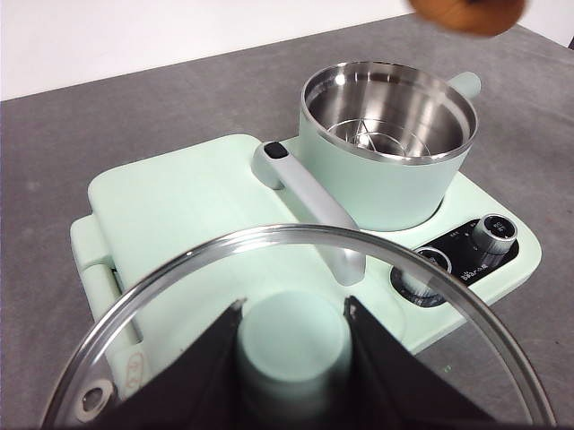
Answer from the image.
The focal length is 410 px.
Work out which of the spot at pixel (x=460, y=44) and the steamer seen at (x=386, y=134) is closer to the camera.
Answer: It looks like the steamer seen at (x=386, y=134) is nearer.
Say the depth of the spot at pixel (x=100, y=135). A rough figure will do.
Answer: Depth: 53 cm.
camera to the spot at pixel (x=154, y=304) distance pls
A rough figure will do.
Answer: Roughly 27 cm from the viewpoint.
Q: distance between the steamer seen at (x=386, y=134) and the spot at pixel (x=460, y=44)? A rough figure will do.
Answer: That's roughly 48 cm.
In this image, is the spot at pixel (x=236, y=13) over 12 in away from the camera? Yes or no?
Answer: Yes
